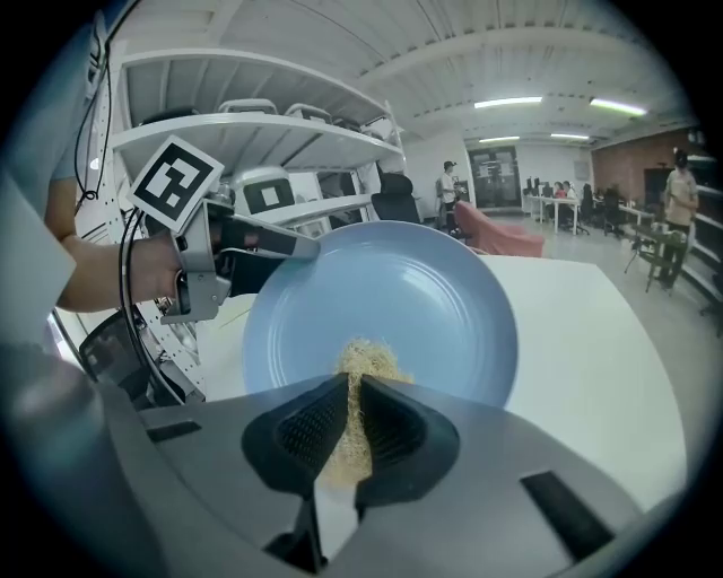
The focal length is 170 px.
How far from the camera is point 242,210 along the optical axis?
61.2 cm

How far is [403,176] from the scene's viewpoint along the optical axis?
1.037 m

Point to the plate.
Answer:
(394, 298)

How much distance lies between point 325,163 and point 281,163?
1.340ft

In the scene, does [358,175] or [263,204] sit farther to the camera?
[358,175]

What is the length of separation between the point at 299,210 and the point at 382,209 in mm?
513

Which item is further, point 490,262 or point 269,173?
point 269,173

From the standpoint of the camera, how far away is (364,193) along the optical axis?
1.783m

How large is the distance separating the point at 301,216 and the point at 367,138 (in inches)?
32.90

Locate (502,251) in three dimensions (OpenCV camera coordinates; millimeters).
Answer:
(1085, -311, 1026)

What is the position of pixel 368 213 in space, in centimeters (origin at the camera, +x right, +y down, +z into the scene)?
(15.1, -88.9, 182.1)

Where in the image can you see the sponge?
(374, 358)

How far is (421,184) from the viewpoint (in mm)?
4195

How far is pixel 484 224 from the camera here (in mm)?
1013

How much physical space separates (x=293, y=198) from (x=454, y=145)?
5072 millimetres

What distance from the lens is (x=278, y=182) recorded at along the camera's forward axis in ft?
2.243

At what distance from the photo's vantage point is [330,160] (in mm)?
1211

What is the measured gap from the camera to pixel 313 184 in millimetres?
3355
